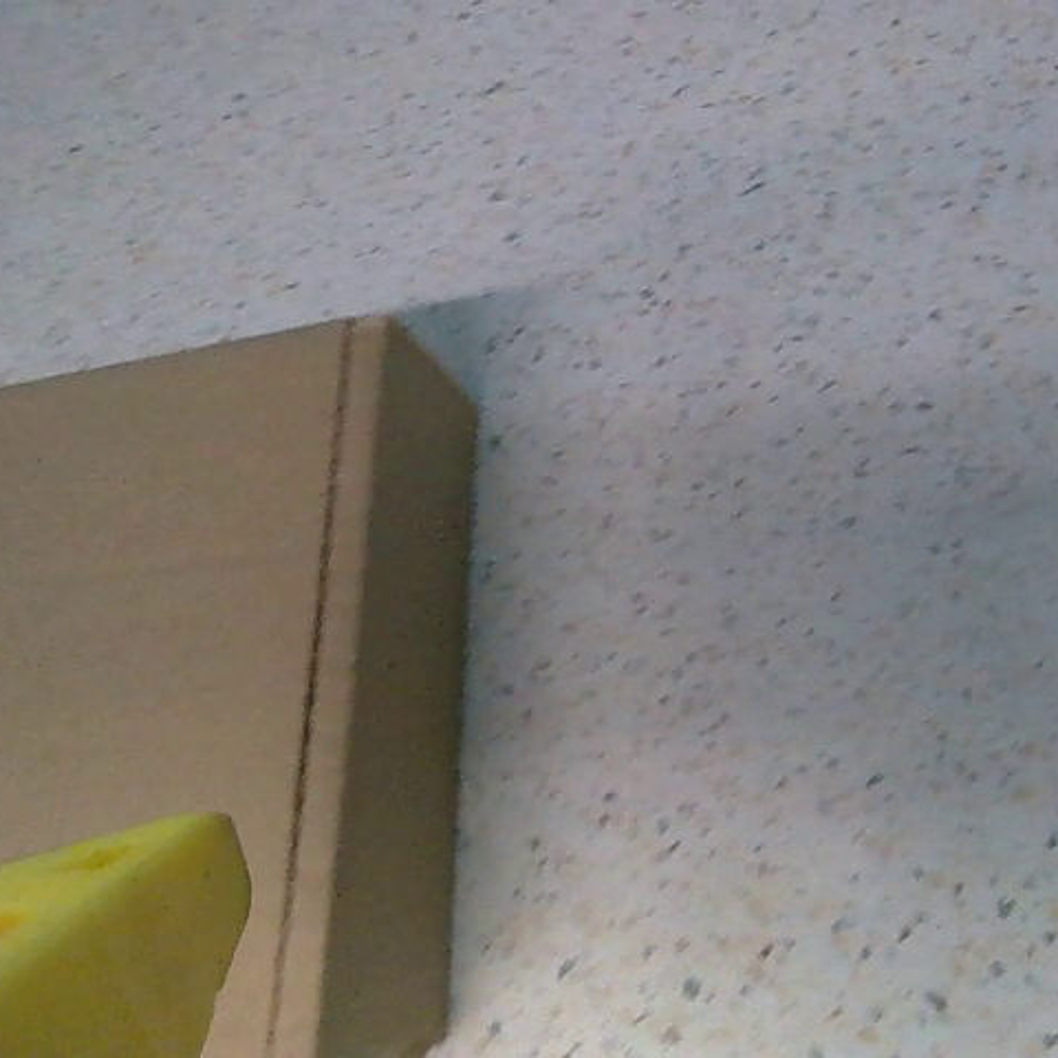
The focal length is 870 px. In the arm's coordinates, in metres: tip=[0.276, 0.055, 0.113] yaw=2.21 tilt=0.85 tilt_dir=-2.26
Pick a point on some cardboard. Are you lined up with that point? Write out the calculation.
Cardboard: pixel (210, 541)
Going straight down, the gripper lands at: (798, 858)
Error right in the picture ≈ -0.119 m
Error up in the picture ≈ 0.066 m
Picture right, in the arm's axes = (cos(yaw), sin(yaw)) = (cos(2.21), sin(2.21)) = (-0.597, 0.803)
Picture up, in the arm's axes = (-sin(yaw), cos(yaw)) = (-0.803, -0.597)
Move = error right × picture right + error up × picture up = -0.119 × (-0.597, 0.803) + 0.066 × (-0.803, -0.597) = (0.018, -0.135) m
New position = tip + move = (0.276, 0.055) + (0.018, -0.135) = (0.294, -0.080) m
Distance to move = √(0.018² + (-0.135)²) = 0.136 m
Lined up (within 0.02 m)? 0.136 ≥ 0.02, so no
